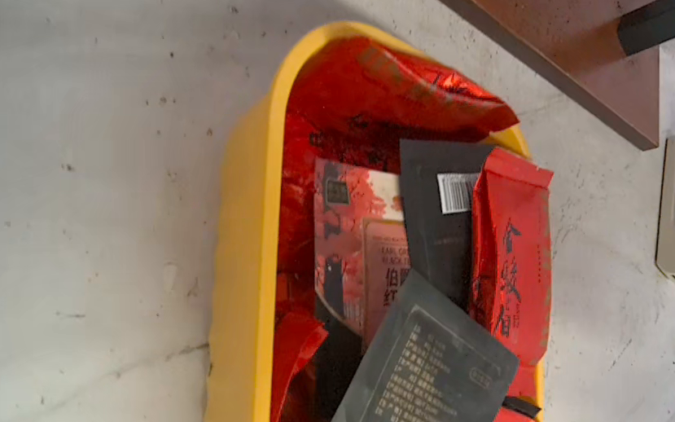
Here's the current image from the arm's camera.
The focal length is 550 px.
front-most of the surface at x=67, y=415, the surface at x=633, y=273:
the surface at x=67, y=415
extra camera distance the surface at x=197, y=112 compared to the surface at x=300, y=46:
45 mm
straight-line distance the surface at x=67, y=415 to the surface at x=159, y=331:
42 mm
distance from camera to the surface at x=476, y=378:
211 mm
estimated 3D distance, the surface at x=633, y=273 to the surface at x=476, y=378:
356 mm
spatial distance the surface at x=84, y=315 to the surface at x=197, y=112:
92 mm
depth of the surface at x=84, y=315:
206 mm
